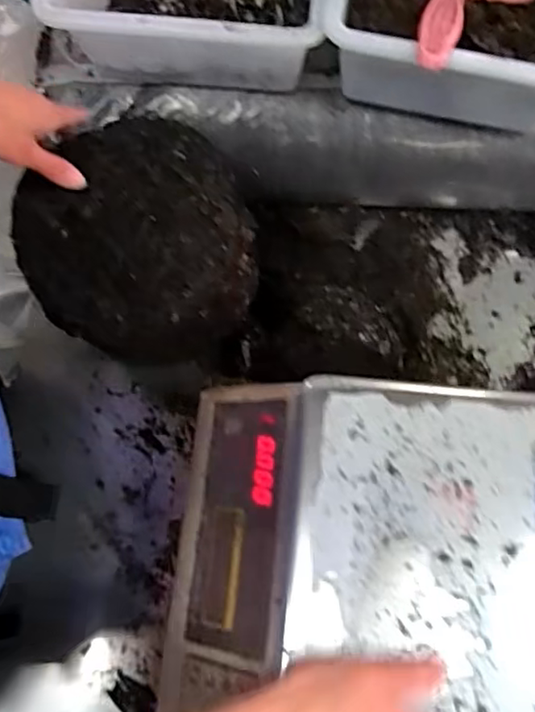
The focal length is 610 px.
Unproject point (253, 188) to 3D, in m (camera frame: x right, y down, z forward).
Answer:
(-0.016, -0.211, 0.727)

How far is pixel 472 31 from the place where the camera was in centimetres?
54.0

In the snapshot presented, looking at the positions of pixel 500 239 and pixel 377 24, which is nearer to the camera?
pixel 377 24

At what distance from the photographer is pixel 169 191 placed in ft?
1.864

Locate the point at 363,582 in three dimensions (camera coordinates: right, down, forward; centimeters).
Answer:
(6.6, 14.7, 43.3)

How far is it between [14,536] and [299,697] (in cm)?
30.5

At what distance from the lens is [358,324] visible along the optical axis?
2.371 feet

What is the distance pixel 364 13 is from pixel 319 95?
12.4cm

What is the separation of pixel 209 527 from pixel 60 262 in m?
0.266

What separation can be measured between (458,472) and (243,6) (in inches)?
19.95

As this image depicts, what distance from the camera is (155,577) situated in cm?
71.5

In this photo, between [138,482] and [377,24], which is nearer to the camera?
[377,24]

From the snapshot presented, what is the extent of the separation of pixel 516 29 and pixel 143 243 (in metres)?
0.408

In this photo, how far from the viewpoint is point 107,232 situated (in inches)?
22.34

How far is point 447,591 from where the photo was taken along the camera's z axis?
43.3 cm

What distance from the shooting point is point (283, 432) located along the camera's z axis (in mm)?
497

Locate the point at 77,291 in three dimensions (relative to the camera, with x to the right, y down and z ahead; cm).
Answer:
(-16.9, -6.4, 55.9)

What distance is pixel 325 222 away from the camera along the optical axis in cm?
76.0

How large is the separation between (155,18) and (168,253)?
0.216 meters

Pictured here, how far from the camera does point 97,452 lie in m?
0.748
